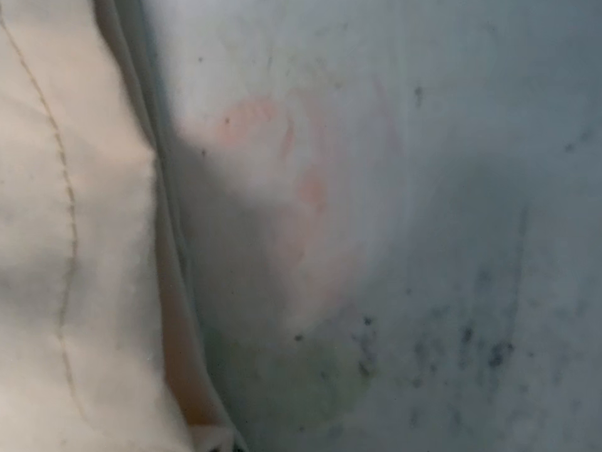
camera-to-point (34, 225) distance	86 millimeters
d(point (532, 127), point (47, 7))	90 millimeters
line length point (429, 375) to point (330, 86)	55 millimeters
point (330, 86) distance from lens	81 millimeters
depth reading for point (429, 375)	89 millimeters
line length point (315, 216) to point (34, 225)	62 millimeters
